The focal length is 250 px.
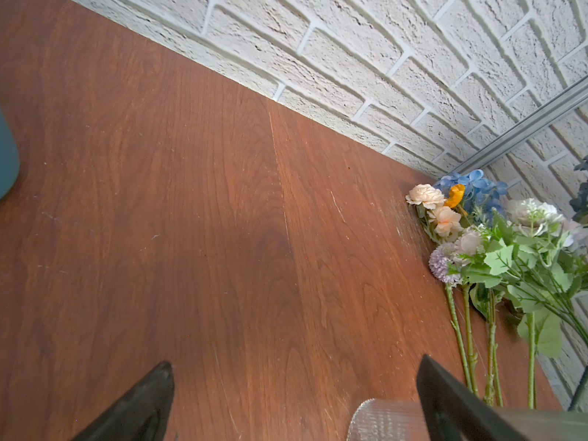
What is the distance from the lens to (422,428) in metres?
0.215

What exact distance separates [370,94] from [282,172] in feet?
0.857

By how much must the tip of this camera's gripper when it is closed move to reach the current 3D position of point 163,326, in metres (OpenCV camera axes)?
(-0.099, 0.021, 0.091)

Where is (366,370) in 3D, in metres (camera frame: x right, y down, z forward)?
(0.078, 0.152, 0.261)

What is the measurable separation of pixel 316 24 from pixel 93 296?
41.3 centimetres

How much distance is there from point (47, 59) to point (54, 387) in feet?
0.891

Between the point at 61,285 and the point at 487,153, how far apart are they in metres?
0.852

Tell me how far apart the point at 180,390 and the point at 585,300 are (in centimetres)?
75.5

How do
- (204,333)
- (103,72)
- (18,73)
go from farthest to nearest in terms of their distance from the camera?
(103,72) > (18,73) > (204,333)

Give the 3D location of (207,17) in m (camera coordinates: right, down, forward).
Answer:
(-0.117, -0.257, 0.346)

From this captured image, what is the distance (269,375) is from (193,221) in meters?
0.147

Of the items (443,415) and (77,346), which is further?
(77,346)

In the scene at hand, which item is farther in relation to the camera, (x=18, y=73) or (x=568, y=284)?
(x=568, y=284)

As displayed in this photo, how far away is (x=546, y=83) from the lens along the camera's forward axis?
0.522 metres

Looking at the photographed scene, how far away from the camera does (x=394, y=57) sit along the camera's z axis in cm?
42.6

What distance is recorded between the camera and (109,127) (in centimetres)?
24.2

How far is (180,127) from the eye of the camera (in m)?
0.290

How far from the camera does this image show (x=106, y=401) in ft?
0.490

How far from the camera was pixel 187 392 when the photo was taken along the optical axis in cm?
17.2

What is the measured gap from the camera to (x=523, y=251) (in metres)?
0.338

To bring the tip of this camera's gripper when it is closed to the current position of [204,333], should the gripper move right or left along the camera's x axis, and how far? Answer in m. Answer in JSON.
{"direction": "left", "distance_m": 0.073}

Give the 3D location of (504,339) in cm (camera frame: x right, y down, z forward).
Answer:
(40.1, 21.2, 45.7)

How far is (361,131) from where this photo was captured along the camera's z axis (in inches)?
21.25

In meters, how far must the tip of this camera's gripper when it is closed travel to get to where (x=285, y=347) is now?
0.145

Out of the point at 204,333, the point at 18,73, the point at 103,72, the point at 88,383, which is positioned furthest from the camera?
the point at 103,72

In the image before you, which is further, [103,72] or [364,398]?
[103,72]

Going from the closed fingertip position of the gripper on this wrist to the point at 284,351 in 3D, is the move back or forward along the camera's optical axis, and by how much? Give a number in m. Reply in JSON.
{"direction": "forward", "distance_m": 0.131}
